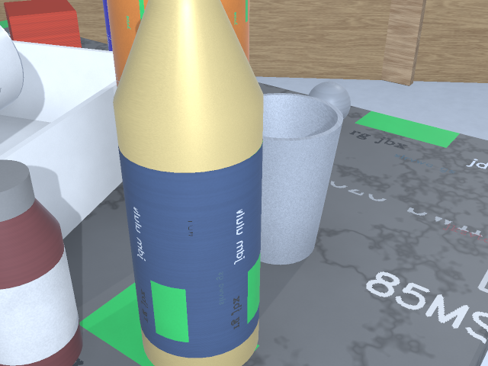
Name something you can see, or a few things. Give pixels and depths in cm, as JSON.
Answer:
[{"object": "cup", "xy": [295, 173], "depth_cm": 29.8}]

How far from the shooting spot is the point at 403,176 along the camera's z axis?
0.43 m

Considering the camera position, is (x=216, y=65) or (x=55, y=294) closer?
(x=216, y=65)

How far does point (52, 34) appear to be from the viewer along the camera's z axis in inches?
23.37

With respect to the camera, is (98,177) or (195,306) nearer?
(195,306)

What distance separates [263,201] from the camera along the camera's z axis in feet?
1.02

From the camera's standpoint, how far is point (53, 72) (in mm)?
484

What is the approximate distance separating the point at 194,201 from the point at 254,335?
0.306 feet

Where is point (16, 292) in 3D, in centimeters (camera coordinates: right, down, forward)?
(-9.5, 4.6, 23.3)

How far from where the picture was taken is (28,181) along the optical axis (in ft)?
0.76

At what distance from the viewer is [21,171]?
23.3 centimetres

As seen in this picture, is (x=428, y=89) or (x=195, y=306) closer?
(x=195, y=306)

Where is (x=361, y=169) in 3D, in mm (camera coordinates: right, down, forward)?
(93, -11, 442)

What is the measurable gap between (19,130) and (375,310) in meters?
0.35

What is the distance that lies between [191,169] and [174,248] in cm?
3.7

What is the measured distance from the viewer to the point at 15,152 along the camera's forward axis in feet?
1.00

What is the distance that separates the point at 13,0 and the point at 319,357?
2957mm

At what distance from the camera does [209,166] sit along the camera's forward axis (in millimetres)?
207
